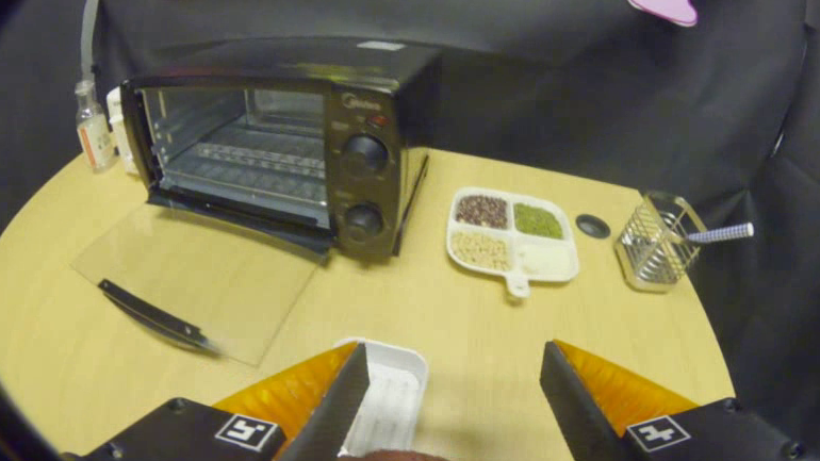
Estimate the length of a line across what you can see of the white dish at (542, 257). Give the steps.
True span ≈ 15.4 cm
Edge pixels: (447, 233), (576, 256)
Span in the image = √((576 − 447)² + (256 − 233)²) = 131 px
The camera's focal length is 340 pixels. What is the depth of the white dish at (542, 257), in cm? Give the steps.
Depth = focal length × true span ÷ span in the image = 340 × 15.4 ÷ 131 = 40.0 cm
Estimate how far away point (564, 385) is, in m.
0.111
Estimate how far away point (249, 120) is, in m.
0.472
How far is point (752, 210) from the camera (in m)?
0.617
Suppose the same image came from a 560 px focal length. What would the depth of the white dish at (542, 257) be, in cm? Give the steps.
Depth = focal length × true span ÷ span in the image = 560 × 15.4 ÷ 131 = 65.8 cm
